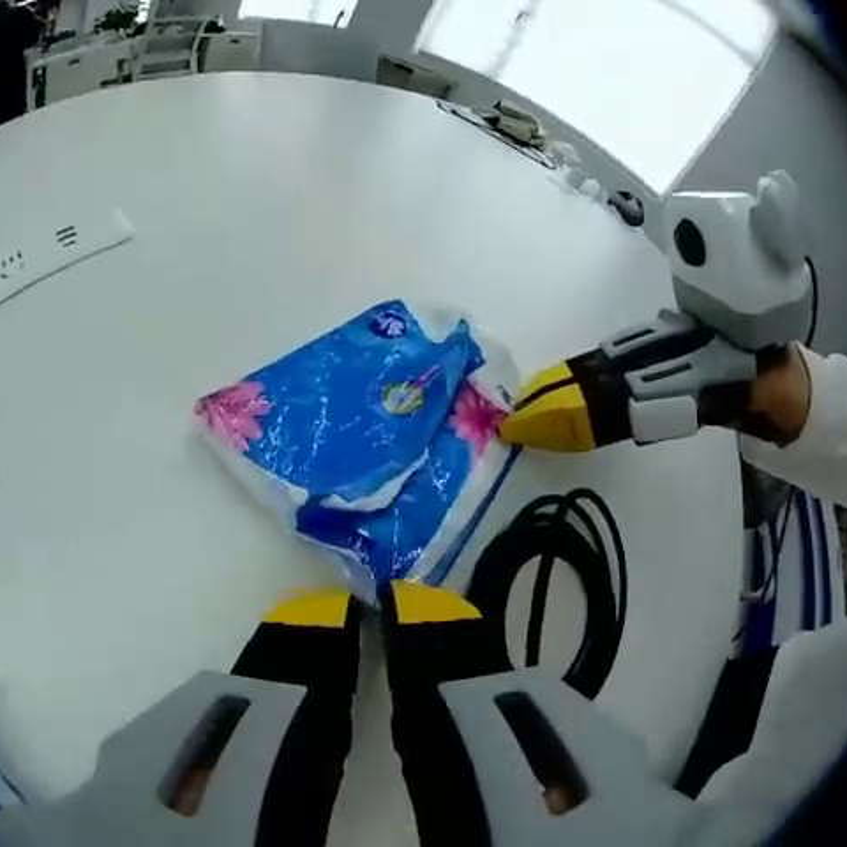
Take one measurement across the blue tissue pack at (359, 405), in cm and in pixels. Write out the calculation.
Real size ~ 10.4 cm
Opposite edges: (298, 348), (474, 511)
Apparent size = sqrt((474 - 298)**2 + (511 - 348)**2) = 240 px
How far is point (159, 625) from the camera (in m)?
0.09
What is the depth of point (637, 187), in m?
1.25
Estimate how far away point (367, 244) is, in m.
0.23
